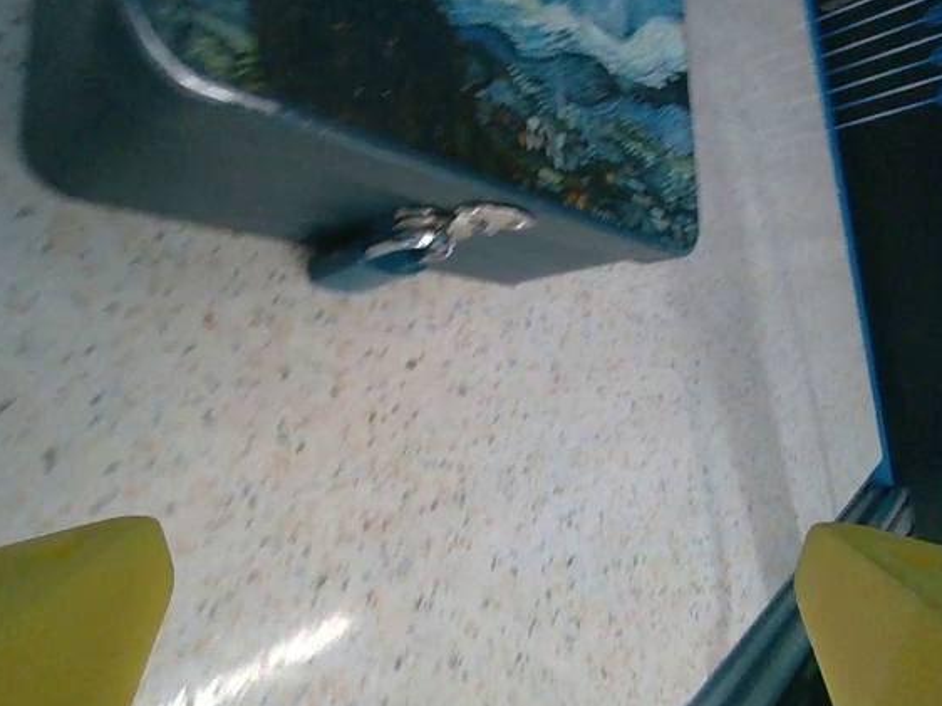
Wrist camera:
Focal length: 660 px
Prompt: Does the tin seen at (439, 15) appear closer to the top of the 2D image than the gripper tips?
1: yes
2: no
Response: 1

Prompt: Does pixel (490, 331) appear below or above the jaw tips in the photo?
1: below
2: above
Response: 2

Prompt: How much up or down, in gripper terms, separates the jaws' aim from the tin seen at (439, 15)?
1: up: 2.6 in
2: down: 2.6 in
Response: 1

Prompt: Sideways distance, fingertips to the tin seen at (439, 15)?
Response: left: 0.4 in

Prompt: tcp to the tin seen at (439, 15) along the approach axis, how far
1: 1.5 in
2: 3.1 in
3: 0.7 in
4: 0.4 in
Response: 2

